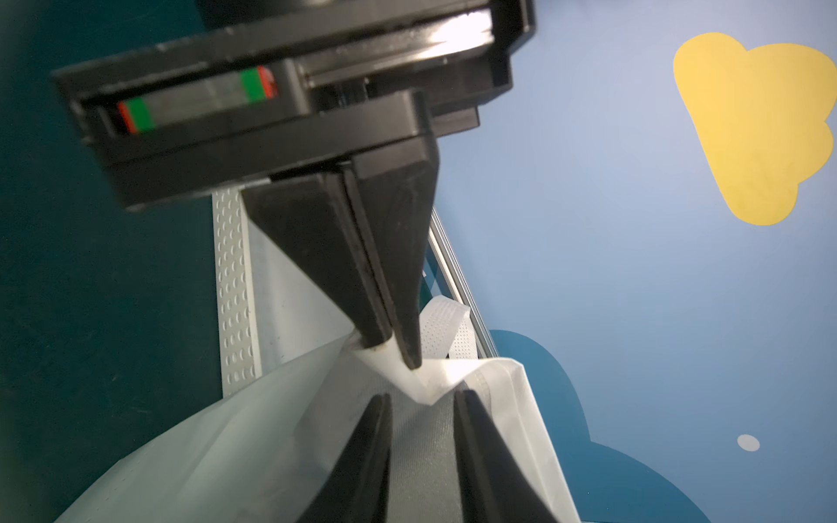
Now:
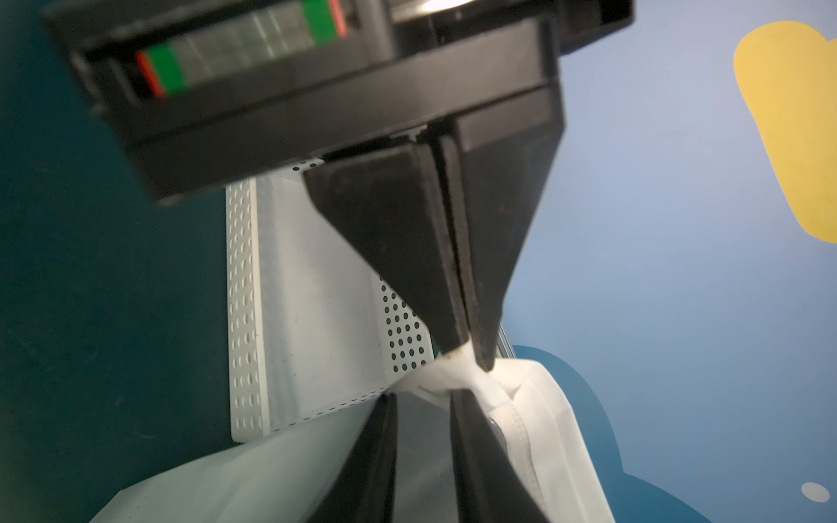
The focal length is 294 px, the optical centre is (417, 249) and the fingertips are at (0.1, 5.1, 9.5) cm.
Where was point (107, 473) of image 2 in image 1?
[107, 444]
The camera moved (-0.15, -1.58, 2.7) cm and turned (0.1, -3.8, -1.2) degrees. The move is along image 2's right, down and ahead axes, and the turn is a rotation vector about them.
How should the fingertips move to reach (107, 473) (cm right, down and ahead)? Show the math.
Same point in image 1: (107, 444)
Lens distortion: small
Corrected for the turn = (107, 444) rotated by (-0.1, 3.8, 1.2) degrees = (142, 426)
Disparity in y = 426 - 473 = -47 px
Pixels from centre = 426 - 249 = 177 px
Depth = (focal length * move down - pixels from centre * move ahead) / disparity = (294 * (-1.58) - 177 * 2.7) / (-47) = (-464.52 - 477.9) / (-47) = -942.42 / (-47) = 20.1 cm
Right of the camera ≈ -21.3 cm
Down from the camera ≈ 14.4 cm
From the fingertips = (right, down, depth) - fingertips = (-21.3, 14.4, 20.1) - (0.1, 5.1, 9.5) = (-21.4, 9.3, 10.6) cm
Between the fingers? no
